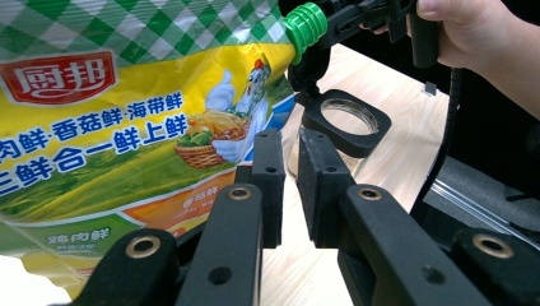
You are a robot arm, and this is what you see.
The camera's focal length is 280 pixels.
**I need the actual distance from the pouch near x=127, y=128 to the spot at pixel x=268, y=214, not the on-screen one. A rough figure will do. Don't use digits.**
two inches

**Is the camera closer to the pouch near x=127, y=128 than to the spot at pixel x=468, y=17? Reply YES or NO.**
YES

**Give the depth of the spot at pixel x=294, y=194 relative to the camera. A rough figure will do. Don't use digits.**
eleven inches

**How far away from the viewer does the spot at pixel x=268, y=264 sit? A rough figure will do. Don't use digits.**
nine inches

**Need depth of the spot at pixel x=63, y=109 from the camera. A rough figure will do. Don't use digits.**
three inches

**Given 9 inches, is the spot at pixel x=175, y=203 nearer the camera than that? Reply YES or NO.**
YES

